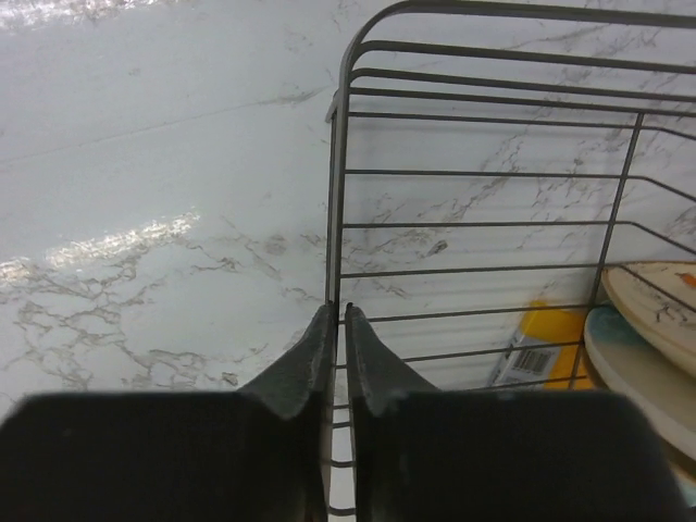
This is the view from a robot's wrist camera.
Q1. side-to-side offset of the cream bird plate @ column 658, row 318 from fingertips
A1. right 0.194 m

Q2. How far sideways must you move the gripper to be aligned with the dish rack @ column 663, row 111?
A2. right 0.221 m

Q3. How far forward of the tool tip is the cream bird plate @ column 658, row 318, along the tool axis?
A3. 0.059 m

